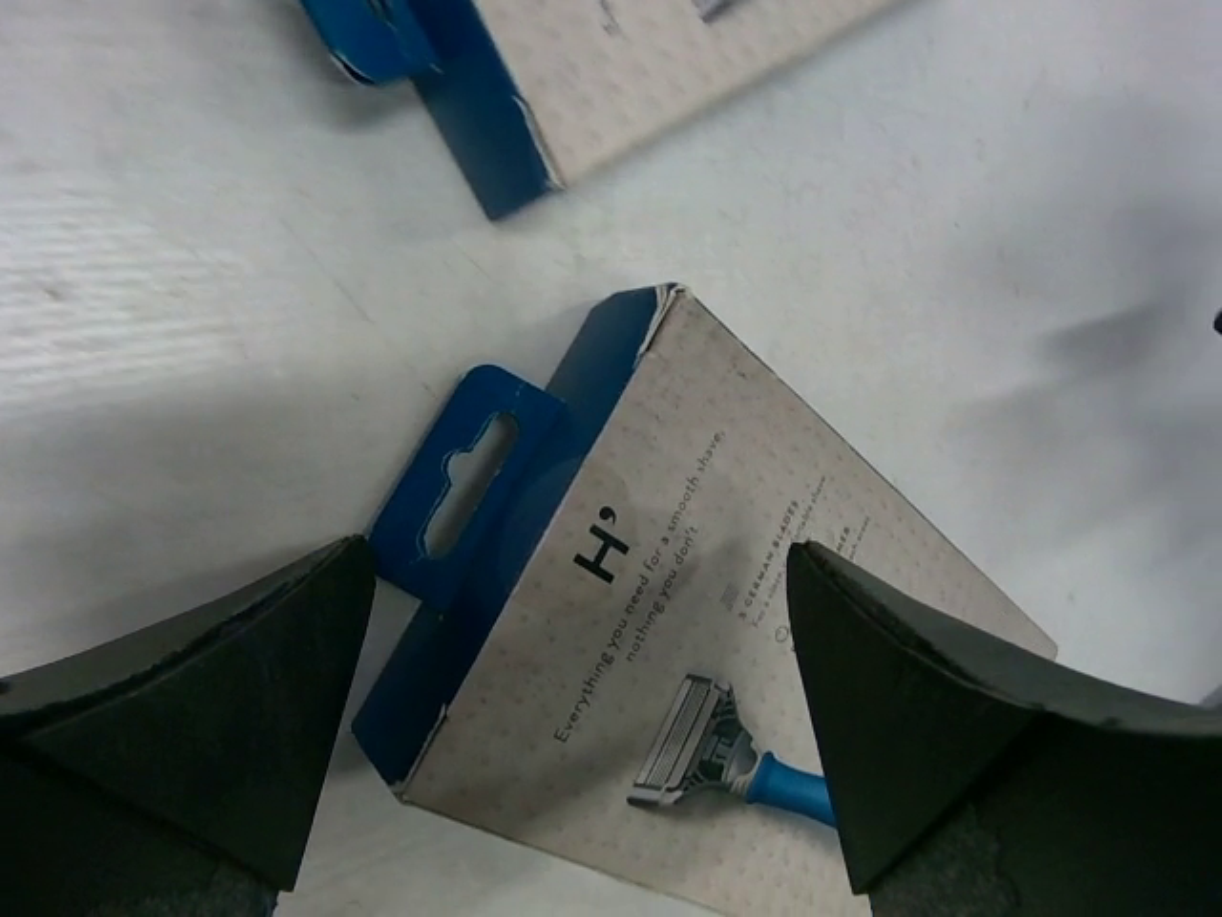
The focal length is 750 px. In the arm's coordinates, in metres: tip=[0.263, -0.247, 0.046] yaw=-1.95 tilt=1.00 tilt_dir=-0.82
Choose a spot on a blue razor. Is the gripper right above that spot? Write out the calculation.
Blue razor: pixel (701, 749)
Where the gripper would land: (581, 553)
Error right in the image ~ 0.029 m
Error up in the image ~ -0.044 m
Image right, in the arm's axes = (cos(yaw), sin(yaw)) = (cos(-1.95), sin(-1.95)) = (-0.370, -0.929)
Image up, in the arm's axes = (-sin(yaw), cos(yaw)) = (0.929, -0.370)
Move = error right * image right + error up * image up = 0.029 * (-0.370, -0.929) + (-0.044) * (0.929, -0.370) = (-0.052, -0.011) m
New position = tip + move = (0.263, -0.247) + (-0.052, -0.011) = (0.211, -0.258) m
Length of the move = sqrt((-0.052)**2 + (-0.011)**2) = 0.053 m
Lined up (within 0.02 m)? 0.053 >= 0.02, so no
